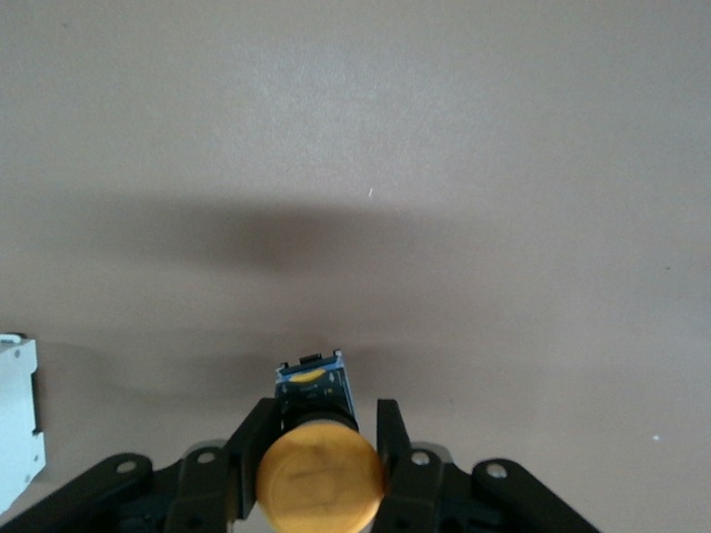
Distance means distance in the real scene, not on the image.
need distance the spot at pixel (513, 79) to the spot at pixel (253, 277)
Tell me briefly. Around 16.0 cm, point to point.
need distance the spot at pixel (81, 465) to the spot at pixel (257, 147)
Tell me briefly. Around 19.3 cm, point to point.
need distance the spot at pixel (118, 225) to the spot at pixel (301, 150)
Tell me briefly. Around 9.5 cm, point to point.
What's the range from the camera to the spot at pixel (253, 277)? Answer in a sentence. It's 21.6 cm away.
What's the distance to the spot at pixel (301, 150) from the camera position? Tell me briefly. Maybe 20.6 cm.
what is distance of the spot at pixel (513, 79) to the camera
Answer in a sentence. I'd estimate 20.8 cm.
